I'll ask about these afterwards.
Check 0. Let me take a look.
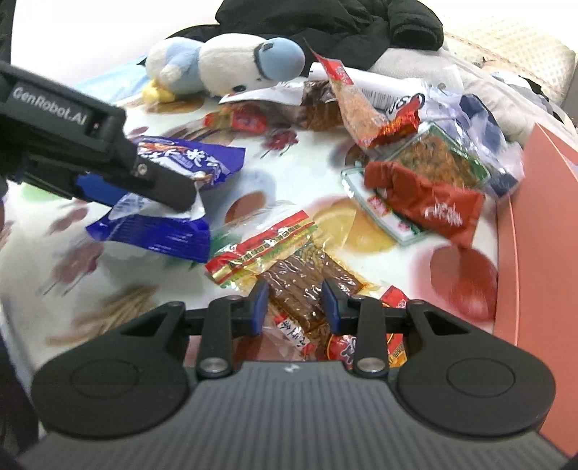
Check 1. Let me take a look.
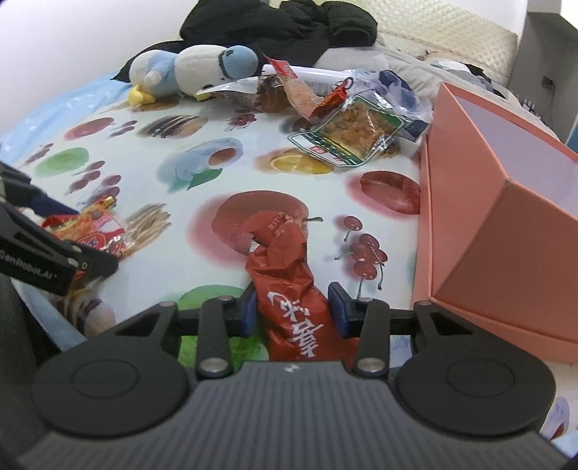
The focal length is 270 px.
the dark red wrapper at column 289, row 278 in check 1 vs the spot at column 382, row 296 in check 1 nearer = dark red wrapper at column 289, row 278 in check 1
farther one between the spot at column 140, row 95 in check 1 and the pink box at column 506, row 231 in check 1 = spot at column 140, row 95 in check 1
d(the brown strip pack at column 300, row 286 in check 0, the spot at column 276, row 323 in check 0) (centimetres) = 2.5
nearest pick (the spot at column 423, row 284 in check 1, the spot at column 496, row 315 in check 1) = spot at column 496, row 315 in check 1
